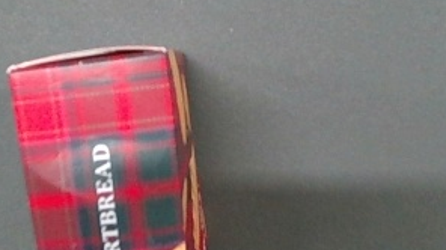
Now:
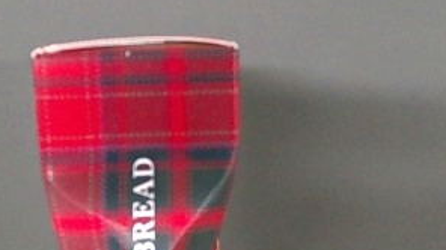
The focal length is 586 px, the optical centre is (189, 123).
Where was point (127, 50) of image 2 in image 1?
moved
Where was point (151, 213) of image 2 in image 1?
moved
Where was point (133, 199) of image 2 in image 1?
moved
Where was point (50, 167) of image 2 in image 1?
moved
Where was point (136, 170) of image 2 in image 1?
moved
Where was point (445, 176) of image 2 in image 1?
out of view
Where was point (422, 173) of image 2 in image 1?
out of view
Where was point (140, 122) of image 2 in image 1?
moved
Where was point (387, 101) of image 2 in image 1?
out of view
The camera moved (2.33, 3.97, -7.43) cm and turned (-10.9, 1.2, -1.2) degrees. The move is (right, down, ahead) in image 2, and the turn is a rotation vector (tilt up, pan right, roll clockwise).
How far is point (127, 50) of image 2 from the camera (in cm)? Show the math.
In image 1: it moved, so can't triangulate
Depth ≈ 11.1 cm
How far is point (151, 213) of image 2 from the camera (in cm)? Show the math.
In image 1: it moved, so can't triangulate
Depth ≈ 11.4 cm
